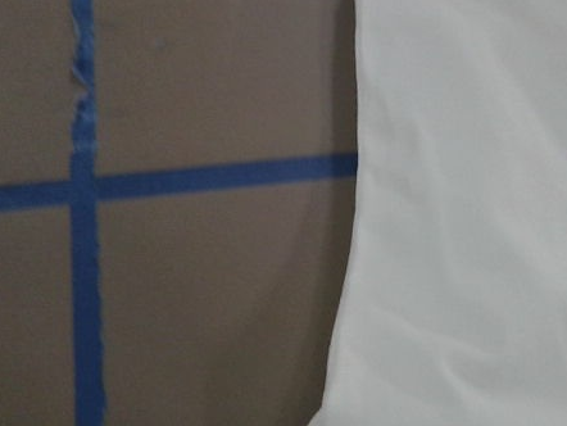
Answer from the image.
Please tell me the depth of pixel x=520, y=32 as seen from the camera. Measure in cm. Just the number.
26.0
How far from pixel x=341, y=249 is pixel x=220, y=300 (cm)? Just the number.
4.9
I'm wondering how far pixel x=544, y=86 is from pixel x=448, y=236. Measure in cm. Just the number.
8.5
